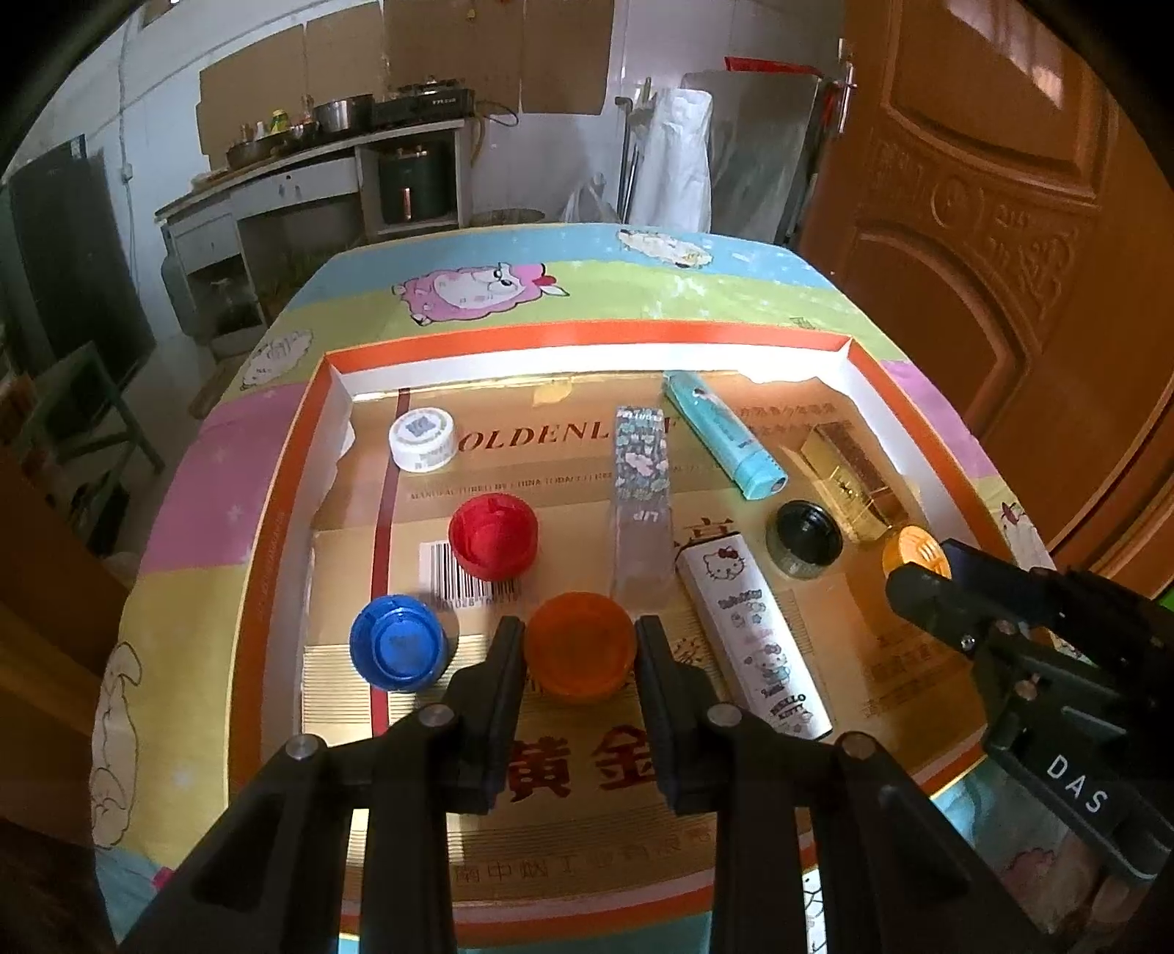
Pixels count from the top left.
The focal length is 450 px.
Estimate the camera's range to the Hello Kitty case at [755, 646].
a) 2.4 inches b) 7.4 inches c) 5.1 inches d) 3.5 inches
c)
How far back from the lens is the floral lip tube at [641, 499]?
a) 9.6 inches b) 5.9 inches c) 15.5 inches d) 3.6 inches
b)
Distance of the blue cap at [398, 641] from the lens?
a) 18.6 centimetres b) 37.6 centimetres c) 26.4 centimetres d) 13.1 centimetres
d)
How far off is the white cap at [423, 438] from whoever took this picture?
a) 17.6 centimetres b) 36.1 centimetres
a)
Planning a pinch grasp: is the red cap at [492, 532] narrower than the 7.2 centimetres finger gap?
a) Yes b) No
a)
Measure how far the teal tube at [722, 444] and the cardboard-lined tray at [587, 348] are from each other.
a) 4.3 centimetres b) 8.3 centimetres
b)
